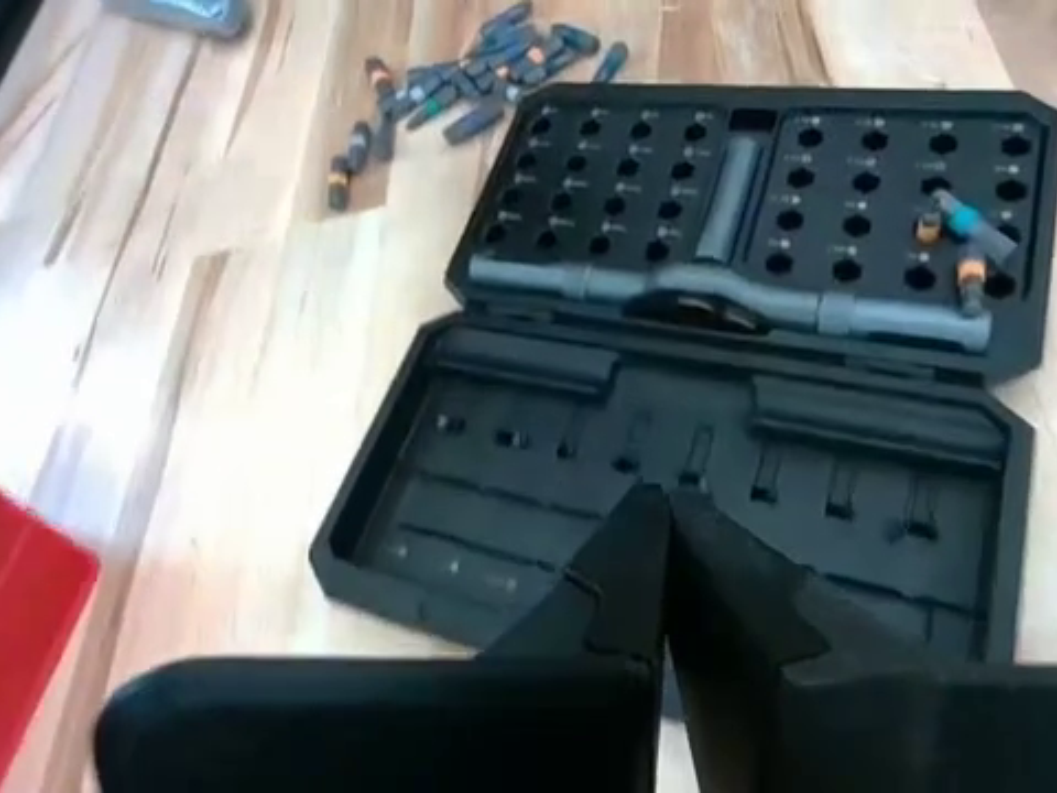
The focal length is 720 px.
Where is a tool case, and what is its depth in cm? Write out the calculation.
Pixel: (575, 395)
Edges: (406, 360), (1010, 377)
Span in the image = sqrt((1010 - 406)^2 + (377 - 360)^2) = 604 px
Real span ≈ 16.7 cm
Depth = focal length * real span / span in the image = 720 * 16.7 / 604 = 19.9 cm
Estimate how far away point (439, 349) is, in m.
0.23
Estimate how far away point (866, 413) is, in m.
0.18
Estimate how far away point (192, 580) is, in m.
0.22
